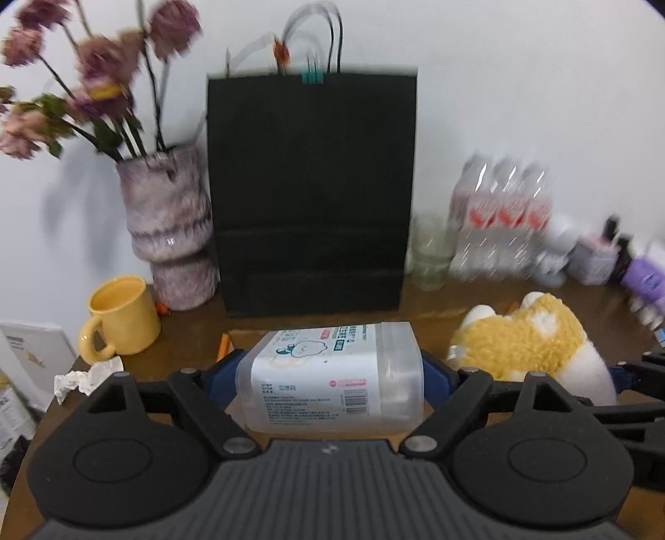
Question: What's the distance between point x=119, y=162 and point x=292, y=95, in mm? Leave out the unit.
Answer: 249

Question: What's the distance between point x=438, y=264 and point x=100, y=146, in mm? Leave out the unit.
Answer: 535

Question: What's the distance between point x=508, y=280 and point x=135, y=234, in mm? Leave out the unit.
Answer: 634

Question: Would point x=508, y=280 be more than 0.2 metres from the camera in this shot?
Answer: Yes

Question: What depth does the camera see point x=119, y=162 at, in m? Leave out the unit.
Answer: 0.329

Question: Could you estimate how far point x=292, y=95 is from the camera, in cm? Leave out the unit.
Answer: 31.9

